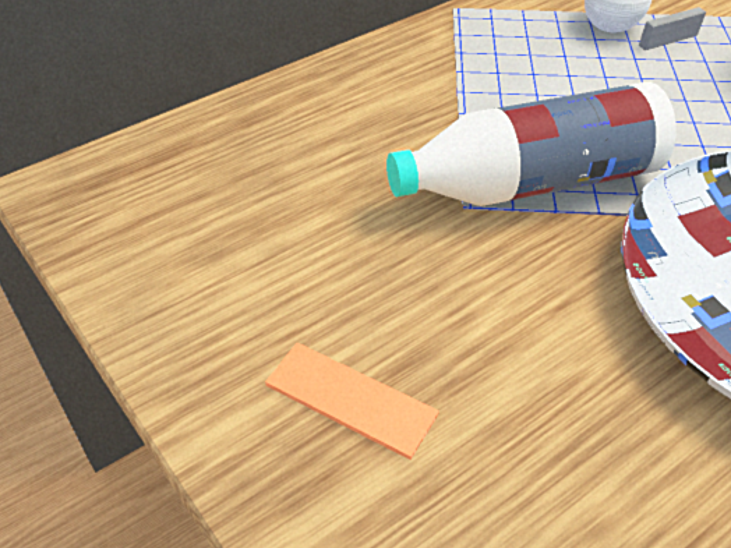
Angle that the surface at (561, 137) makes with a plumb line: 49 deg
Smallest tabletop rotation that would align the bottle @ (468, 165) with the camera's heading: 71 deg
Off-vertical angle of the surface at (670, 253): 75 deg
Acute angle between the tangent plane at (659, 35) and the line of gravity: 1 deg
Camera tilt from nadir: 43 deg
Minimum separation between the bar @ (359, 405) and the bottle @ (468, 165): 12.9 cm
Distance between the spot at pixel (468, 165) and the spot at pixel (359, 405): 18.1 cm
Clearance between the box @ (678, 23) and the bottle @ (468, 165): 13.8 cm
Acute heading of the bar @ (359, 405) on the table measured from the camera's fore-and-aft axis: 62 deg
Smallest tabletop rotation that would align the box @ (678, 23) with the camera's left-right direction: 26 deg
